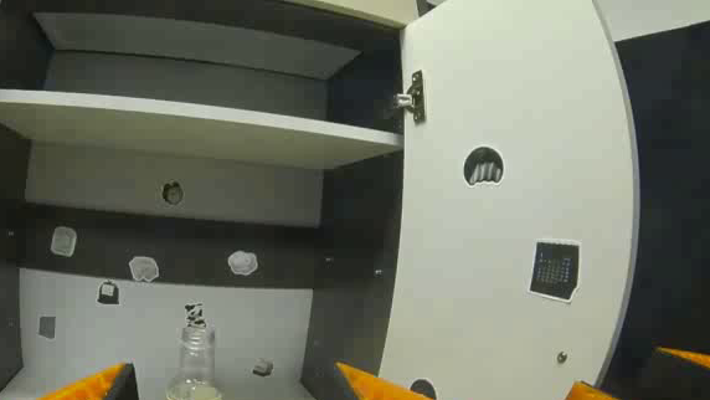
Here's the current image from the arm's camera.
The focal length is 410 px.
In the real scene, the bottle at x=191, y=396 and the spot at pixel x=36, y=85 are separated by 52.4 centimeters, point to point.
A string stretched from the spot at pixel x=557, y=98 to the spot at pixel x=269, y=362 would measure 59.7 centimeters.
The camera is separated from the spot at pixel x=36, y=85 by 41.2 centimeters.
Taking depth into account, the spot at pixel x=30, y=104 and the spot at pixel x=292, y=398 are 58.9 centimeters apart.
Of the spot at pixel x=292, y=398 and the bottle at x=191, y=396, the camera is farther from the spot at pixel x=292, y=398.
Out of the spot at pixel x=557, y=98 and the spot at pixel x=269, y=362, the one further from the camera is the spot at pixel x=269, y=362.
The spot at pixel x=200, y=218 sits 56.9 centimeters from the camera.
